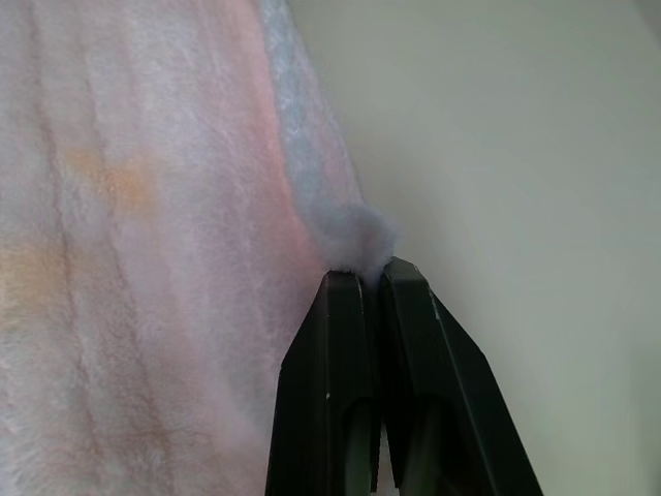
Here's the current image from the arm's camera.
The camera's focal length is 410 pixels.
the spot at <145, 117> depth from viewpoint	112 mm
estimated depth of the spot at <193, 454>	88 mm
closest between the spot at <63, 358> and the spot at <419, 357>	the spot at <419, 357>
